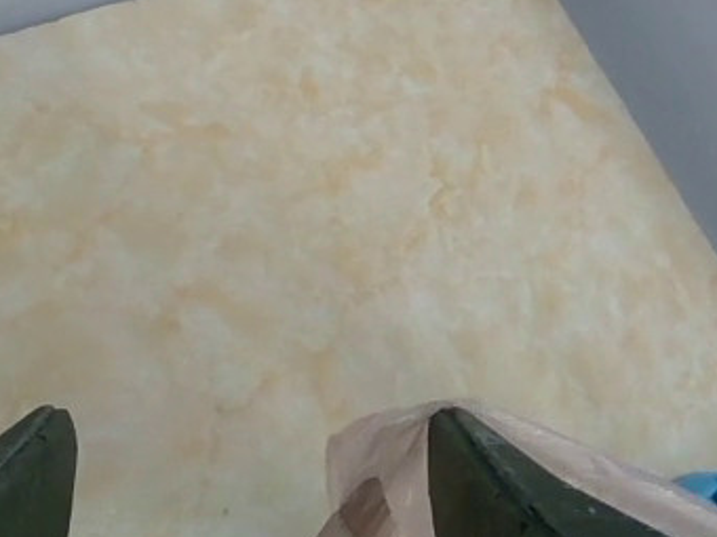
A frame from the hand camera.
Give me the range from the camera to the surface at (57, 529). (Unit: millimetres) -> 131
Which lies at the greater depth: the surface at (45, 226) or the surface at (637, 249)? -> surface at (637, 249)
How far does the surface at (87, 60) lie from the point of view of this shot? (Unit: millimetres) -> 443
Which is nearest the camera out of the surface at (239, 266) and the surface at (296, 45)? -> surface at (239, 266)
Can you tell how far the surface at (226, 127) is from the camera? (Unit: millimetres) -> 481
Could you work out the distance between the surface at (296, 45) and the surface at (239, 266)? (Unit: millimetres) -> 154
